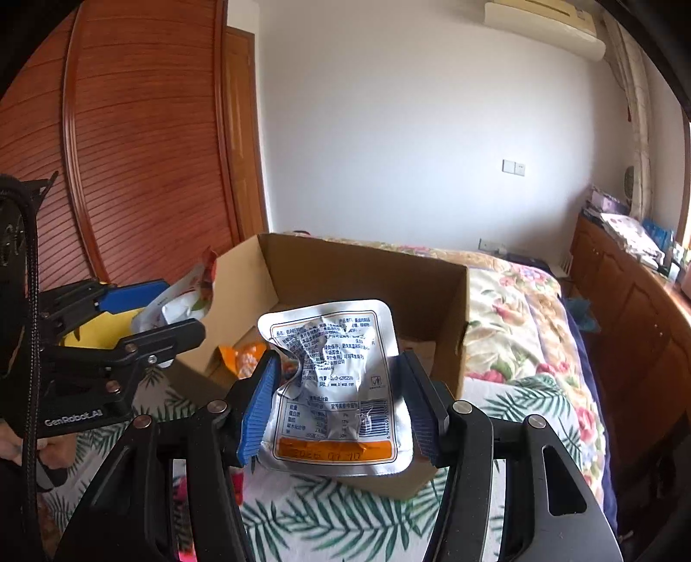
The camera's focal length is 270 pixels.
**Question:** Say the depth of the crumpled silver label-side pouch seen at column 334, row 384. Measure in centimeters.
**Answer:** ~10.6 cm

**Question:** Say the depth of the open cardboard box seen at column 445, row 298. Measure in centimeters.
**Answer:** ~31.0 cm

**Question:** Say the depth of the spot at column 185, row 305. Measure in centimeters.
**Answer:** ~15.0 cm

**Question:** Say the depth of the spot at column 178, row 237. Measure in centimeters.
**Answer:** ~89.9 cm

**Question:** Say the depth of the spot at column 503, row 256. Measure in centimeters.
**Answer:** ~163.7 cm

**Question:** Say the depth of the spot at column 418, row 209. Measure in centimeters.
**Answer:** ~178.8 cm

